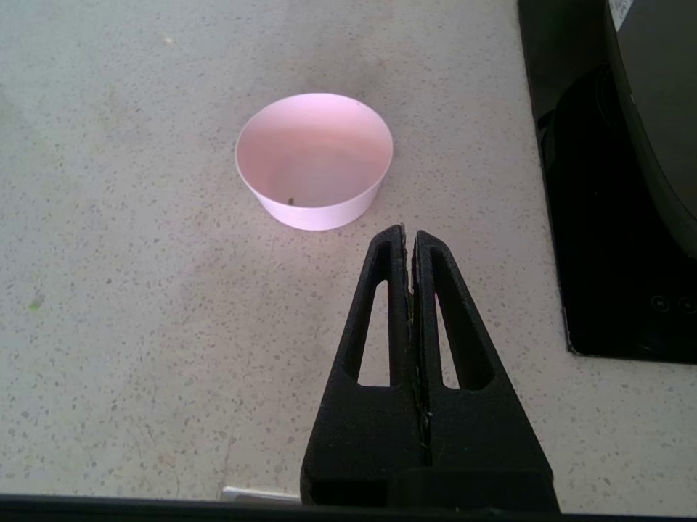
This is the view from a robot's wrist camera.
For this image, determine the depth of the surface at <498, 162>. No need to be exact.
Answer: I'd say 39 cm.
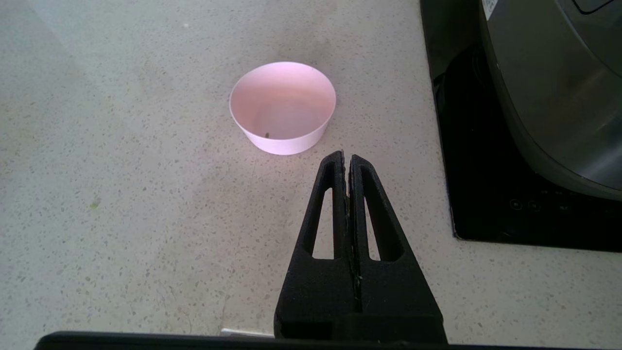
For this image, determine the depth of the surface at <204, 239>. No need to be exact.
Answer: I'd say 30 cm.
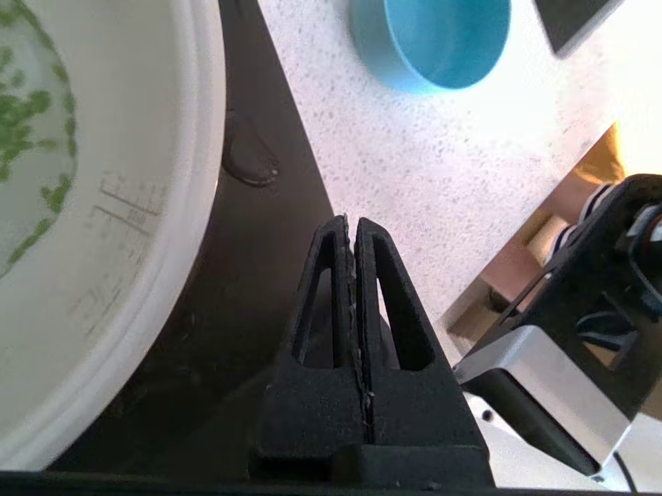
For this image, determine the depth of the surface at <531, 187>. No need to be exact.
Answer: I'd say 45 cm.
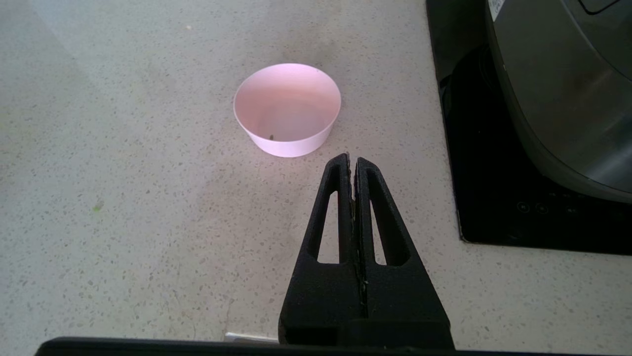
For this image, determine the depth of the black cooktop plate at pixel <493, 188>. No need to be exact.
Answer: I'd say 33 cm.
